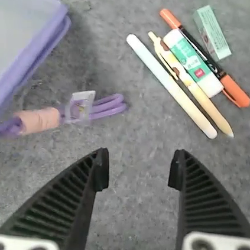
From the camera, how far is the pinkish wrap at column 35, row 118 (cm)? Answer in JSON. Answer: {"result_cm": 24.1}
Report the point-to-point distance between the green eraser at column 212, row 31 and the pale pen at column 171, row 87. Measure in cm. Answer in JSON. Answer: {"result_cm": 7.5}
